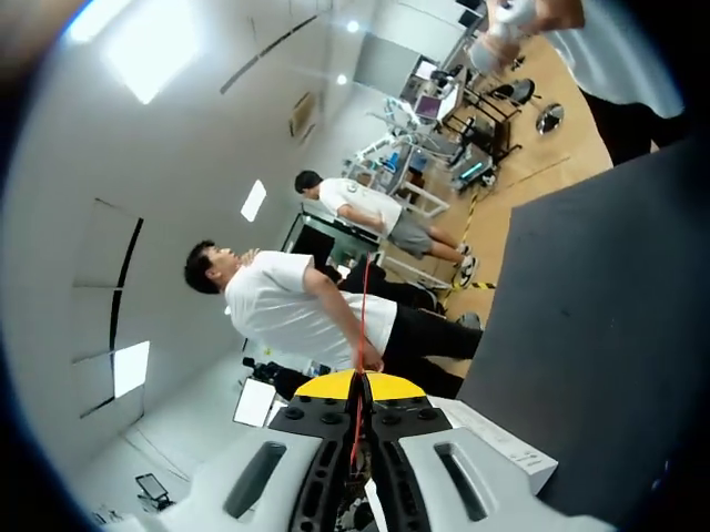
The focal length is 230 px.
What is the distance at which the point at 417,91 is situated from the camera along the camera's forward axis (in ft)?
13.214

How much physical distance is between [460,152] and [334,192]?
4.935ft

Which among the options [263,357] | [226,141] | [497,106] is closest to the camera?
[226,141]

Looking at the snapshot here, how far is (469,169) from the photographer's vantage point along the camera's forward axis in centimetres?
206.7

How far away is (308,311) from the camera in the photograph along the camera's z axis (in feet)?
2.622

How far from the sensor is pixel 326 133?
4.435 metres

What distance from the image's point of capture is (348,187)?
162.8cm

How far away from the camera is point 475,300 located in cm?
164.4

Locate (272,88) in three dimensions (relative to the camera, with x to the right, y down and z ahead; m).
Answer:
(-1.048, -2.160, 1.978)

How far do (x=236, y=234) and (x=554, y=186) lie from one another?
3.789 metres

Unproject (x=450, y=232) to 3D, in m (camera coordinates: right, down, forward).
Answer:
(1.023, -0.444, 2.508)

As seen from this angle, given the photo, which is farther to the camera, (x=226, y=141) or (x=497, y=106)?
(x=497, y=106)

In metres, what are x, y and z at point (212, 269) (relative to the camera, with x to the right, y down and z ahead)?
(-0.611, -0.005, 0.821)

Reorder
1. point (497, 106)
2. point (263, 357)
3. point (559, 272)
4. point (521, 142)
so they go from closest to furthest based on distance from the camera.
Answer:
point (559, 272) < point (521, 142) < point (497, 106) < point (263, 357)

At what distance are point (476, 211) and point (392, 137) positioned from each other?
1168 mm

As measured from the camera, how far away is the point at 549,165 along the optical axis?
115.7 cm

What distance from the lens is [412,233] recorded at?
171.7cm

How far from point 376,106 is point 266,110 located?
130.17 inches

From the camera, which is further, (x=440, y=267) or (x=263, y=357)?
(x=263, y=357)

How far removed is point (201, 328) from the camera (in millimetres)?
3023

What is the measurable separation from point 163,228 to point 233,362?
13.383ft

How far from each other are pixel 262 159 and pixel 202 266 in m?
2.664
